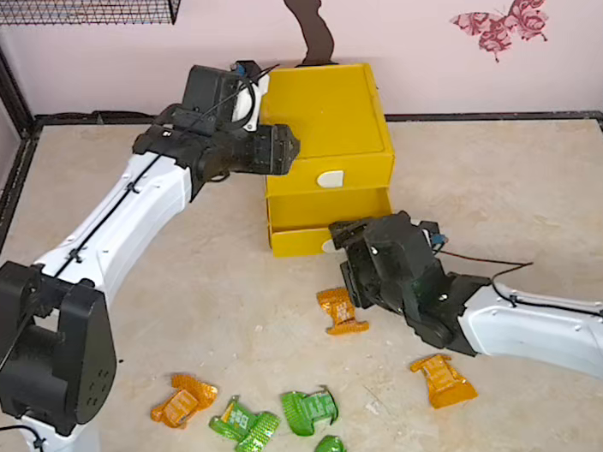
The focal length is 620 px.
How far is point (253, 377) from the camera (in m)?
0.91
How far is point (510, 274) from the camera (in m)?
0.71
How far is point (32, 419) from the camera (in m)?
0.53
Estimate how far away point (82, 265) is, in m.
0.52
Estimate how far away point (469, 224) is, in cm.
107.0
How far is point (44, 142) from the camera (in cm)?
121.1
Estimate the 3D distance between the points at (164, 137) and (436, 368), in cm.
52.2
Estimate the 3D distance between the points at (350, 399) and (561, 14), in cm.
76.6
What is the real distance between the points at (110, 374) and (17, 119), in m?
0.83
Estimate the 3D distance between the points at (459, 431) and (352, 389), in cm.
15.5
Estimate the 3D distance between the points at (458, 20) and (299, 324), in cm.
61.6
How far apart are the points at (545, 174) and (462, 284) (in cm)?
55.8
